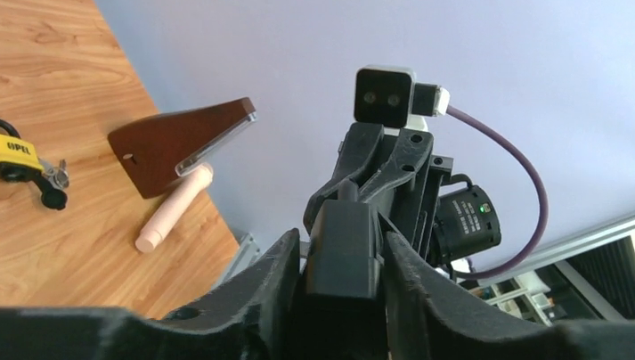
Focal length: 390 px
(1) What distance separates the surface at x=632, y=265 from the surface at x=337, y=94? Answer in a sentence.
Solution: It's about 414.3cm.
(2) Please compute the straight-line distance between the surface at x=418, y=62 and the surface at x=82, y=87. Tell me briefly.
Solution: Just about 54.1cm.
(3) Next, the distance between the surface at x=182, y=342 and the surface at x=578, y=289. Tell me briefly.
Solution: About 538.5cm apart.
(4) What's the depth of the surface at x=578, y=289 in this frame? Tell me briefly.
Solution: Roughly 425.7cm.
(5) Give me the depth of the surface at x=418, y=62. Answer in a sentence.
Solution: I'd say 70.6cm.
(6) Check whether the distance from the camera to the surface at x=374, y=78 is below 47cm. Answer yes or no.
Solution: yes
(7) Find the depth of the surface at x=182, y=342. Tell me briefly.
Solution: About 4.4cm from the camera.
